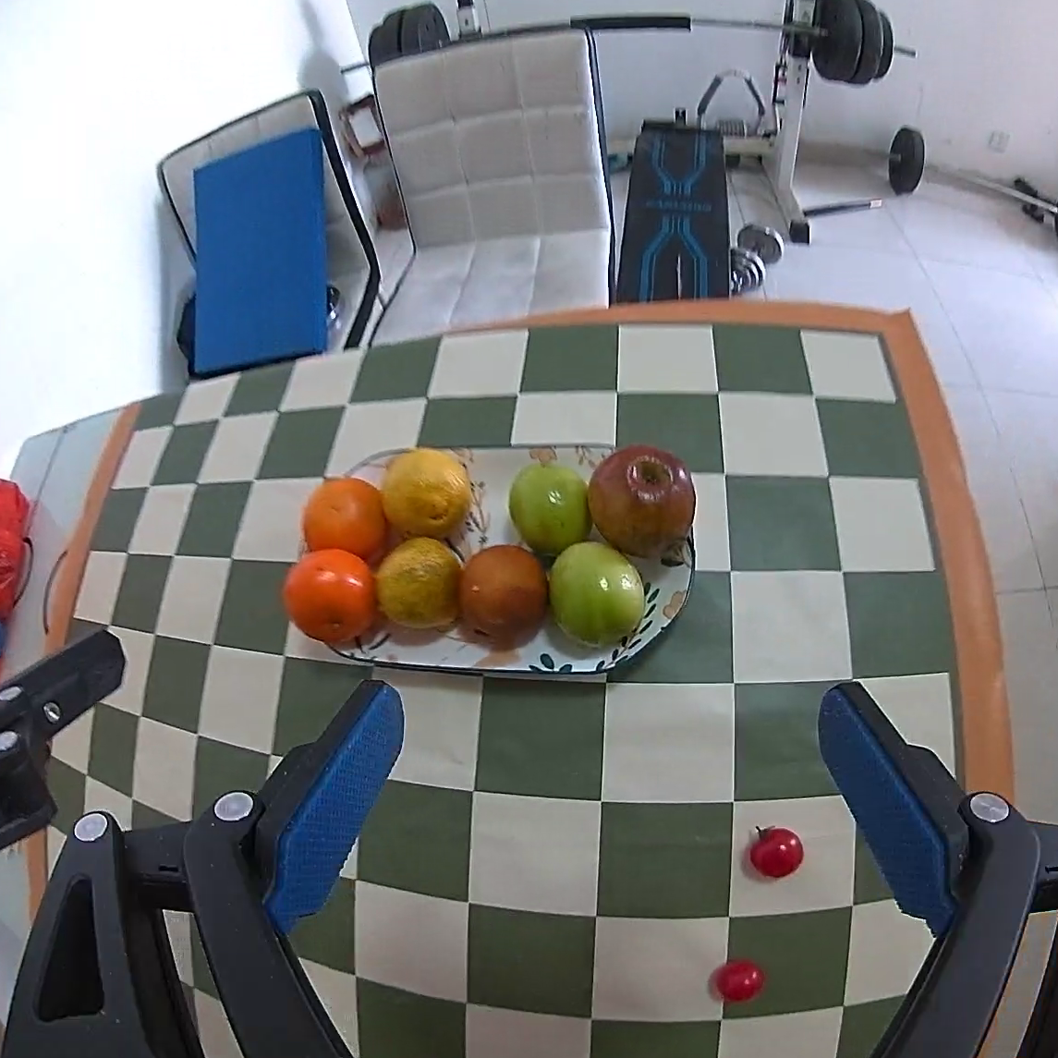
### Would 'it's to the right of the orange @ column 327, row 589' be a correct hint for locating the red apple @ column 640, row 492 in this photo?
yes

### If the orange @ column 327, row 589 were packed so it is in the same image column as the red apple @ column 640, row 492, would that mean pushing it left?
no

